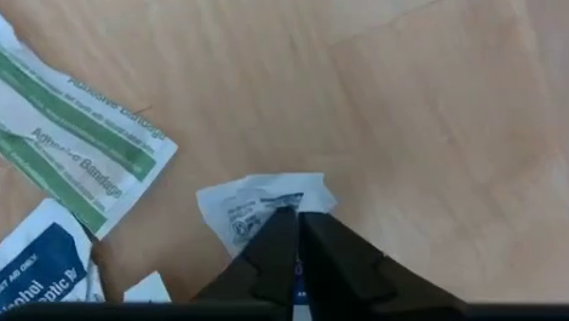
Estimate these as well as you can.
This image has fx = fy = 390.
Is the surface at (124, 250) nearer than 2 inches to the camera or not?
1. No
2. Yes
1
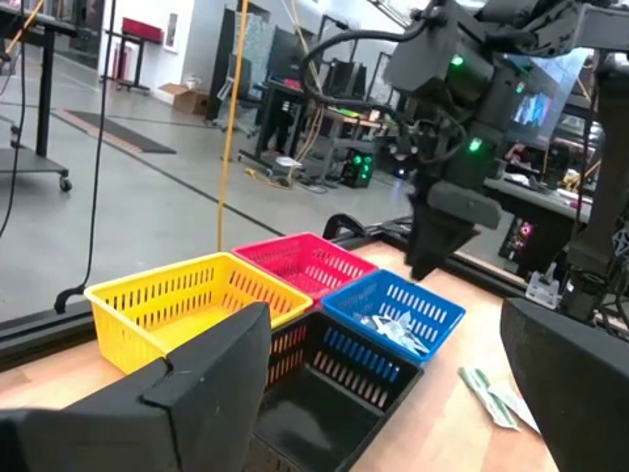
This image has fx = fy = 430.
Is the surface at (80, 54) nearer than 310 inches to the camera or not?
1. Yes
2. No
1
